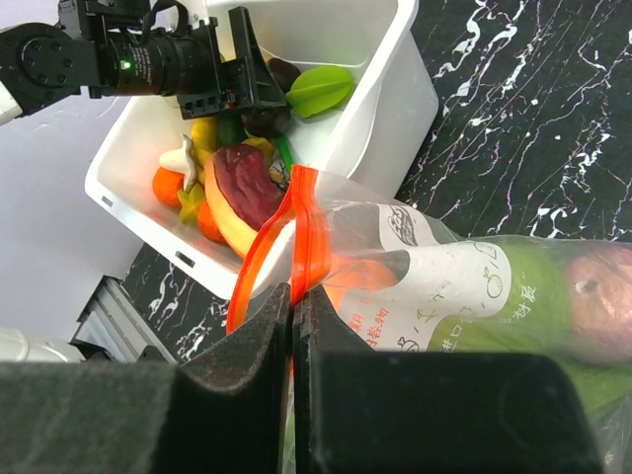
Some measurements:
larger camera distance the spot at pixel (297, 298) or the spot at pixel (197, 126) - The spot at pixel (197, 126).
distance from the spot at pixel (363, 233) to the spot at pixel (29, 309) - 733 millimetres.
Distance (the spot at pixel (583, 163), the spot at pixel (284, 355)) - 360 millimetres.
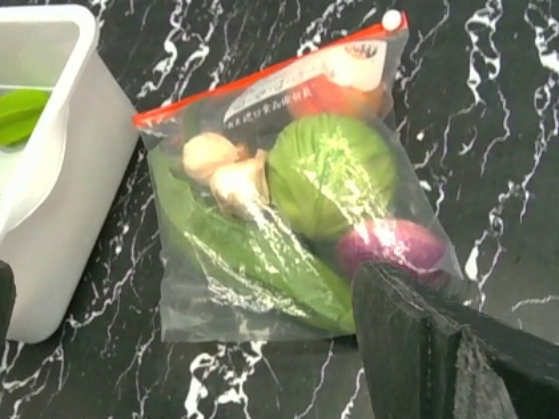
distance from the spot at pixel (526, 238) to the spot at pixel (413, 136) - 125 millimetres.
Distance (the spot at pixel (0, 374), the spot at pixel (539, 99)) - 473 millimetres.
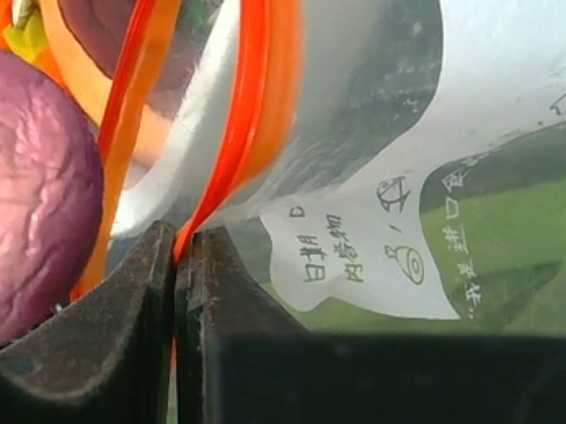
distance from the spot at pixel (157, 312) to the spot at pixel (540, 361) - 79 millimetres.
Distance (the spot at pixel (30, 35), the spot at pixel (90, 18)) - 104 millimetres.
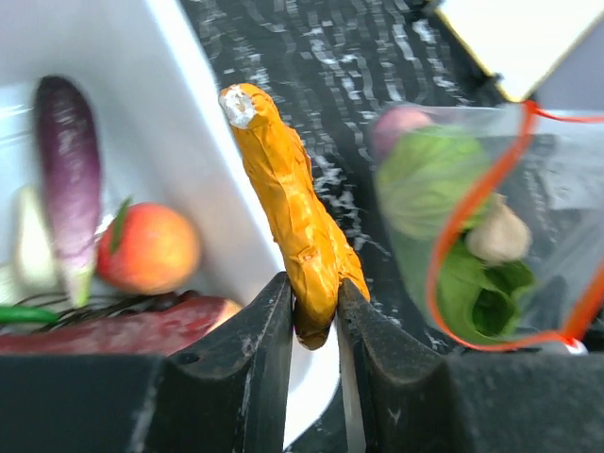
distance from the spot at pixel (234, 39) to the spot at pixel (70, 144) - 210 millimetres.
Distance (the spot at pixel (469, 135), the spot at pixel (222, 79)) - 251 millimetres.
